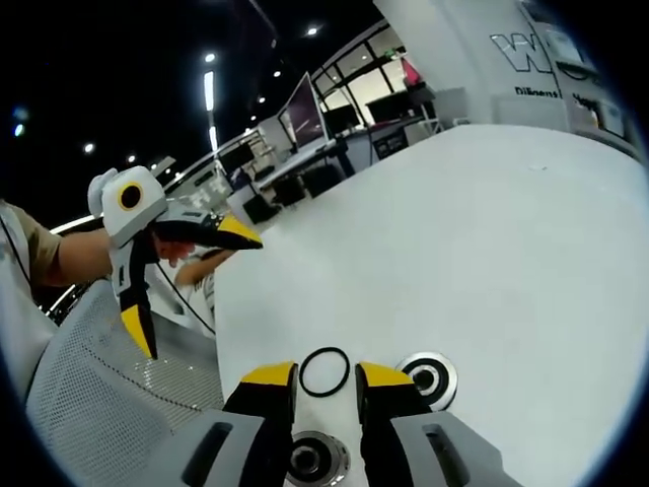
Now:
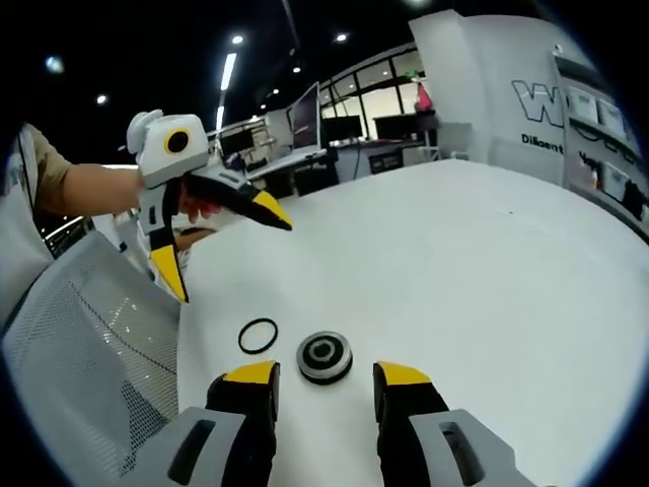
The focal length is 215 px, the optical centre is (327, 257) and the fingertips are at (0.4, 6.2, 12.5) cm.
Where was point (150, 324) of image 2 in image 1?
[189, 374]
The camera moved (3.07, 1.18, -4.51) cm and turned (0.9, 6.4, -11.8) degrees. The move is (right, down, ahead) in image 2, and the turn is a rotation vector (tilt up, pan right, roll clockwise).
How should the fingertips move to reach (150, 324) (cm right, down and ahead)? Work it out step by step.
Same point in image 1: (189, 374)
Lens distortion: too large to triangulate
Depth by eye ≈ 21.0 cm
Right of the camera ≈ -24.2 cm
Down from the camera ≈ 9.2 cm
Offset = (right, down, depth) - fingertips = (-24.2, 9.2, 21.0) - (0.4, 6.2, 12.5) = (-24.6, 3.0, 8.5) cm
Between the fingers? no
